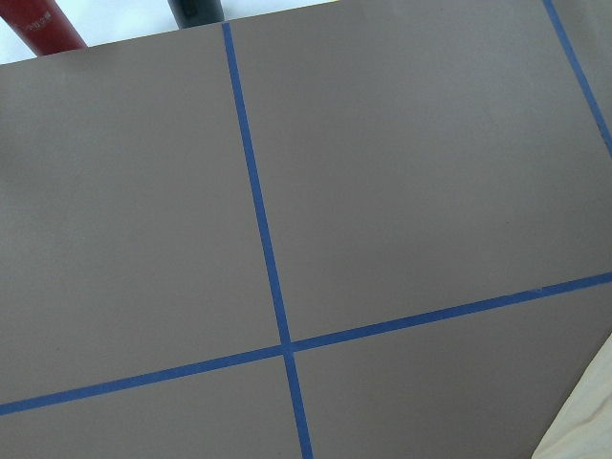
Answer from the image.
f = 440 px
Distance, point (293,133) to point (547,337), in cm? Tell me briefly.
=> Measured in 3D, the distance from point (293,133) to point (547,337) is 34.2 centimeters.
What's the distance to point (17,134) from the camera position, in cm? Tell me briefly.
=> Point (17,134) appears at a camera distance of 50.8 centimeters.
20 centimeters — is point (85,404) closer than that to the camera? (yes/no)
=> No
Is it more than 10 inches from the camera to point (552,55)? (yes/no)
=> Yes
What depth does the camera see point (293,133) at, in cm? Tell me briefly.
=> The estimated depth of point (293,133) from the camera is 50.7 centimeters.
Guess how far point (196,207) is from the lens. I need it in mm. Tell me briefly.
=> The z-distance from the camera to point (196,207) is 484 millimeters.
